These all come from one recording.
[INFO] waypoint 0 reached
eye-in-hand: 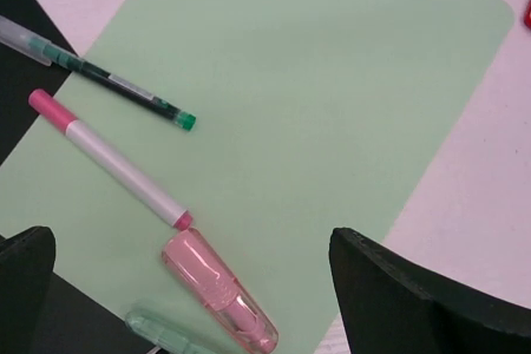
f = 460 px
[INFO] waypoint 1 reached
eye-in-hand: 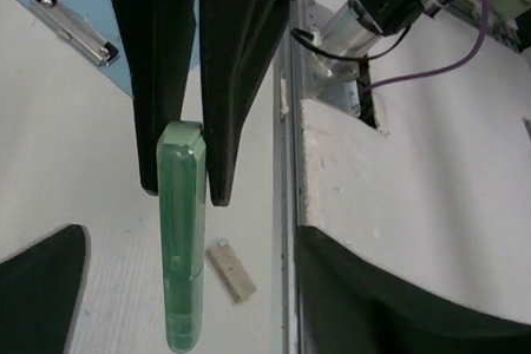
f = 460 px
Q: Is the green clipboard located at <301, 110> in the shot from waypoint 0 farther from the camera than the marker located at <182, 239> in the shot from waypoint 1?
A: yes
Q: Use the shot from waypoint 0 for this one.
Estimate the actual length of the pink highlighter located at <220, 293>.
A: about 3.4 inches
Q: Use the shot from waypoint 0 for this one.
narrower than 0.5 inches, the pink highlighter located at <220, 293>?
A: no
